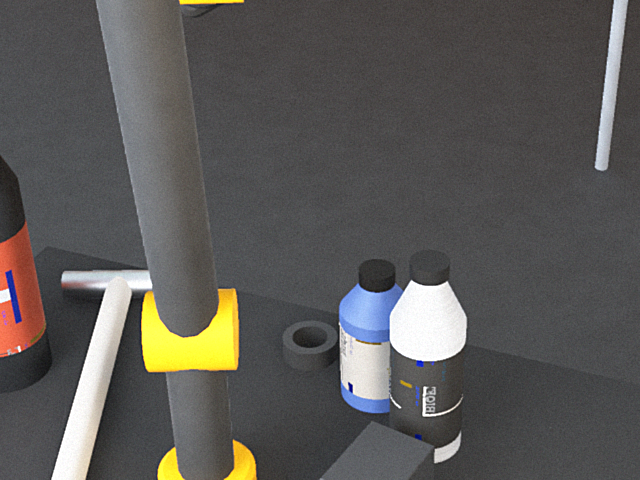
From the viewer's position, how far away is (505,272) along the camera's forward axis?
234.7cm

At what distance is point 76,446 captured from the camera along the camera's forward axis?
0.926 m

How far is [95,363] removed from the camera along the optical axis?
101.4 cm

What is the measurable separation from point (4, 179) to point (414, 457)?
0.393 metres

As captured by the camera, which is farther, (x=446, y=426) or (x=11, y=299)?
(x=11, y=299)

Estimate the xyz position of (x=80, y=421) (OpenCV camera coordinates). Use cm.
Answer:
(-19.5, 14.8, 95.1)

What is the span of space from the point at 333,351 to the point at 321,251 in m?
1.392

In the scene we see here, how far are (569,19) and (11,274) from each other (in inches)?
108.38

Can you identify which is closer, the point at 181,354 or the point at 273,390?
the point at 181,354

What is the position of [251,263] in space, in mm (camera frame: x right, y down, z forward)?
(-141, 48, 2399)

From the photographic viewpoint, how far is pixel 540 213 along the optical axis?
2.534m

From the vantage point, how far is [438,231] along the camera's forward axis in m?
2.483

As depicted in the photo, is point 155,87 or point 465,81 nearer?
point 155,87

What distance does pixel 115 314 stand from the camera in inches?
42.40

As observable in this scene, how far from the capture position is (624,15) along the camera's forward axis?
8.152 feet

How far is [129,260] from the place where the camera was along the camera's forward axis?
7.943ft

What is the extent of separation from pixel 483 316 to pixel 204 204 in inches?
61.28
